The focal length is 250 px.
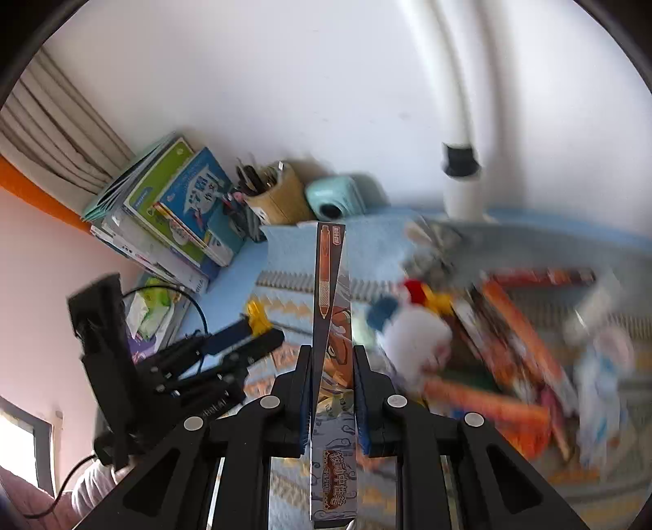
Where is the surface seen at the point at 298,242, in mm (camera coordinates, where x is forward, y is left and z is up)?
(378, 45, 61)

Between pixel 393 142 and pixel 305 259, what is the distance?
0.700 feet

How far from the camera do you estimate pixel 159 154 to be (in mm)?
345

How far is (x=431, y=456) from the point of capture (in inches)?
2.00

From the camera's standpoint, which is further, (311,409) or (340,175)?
(340,175)

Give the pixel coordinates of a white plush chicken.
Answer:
(412, 338)

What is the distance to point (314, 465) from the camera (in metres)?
0.075

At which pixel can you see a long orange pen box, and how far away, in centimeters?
(332, 310), 11.7 centimeters

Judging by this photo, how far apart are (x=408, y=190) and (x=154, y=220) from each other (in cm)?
42.2

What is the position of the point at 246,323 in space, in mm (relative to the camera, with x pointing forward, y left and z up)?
(250, 85, -42)

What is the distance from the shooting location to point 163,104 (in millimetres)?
293

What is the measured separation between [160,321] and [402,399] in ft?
1.868

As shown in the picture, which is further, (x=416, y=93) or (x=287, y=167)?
(x=287, y=167)

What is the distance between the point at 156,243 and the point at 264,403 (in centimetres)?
43.3

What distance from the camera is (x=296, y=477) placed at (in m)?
0.232

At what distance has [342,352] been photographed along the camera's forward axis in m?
0.107

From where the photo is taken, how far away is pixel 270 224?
1.254 ft

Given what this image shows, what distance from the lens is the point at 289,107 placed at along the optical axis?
269mm

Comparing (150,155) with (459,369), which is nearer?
(459,369)
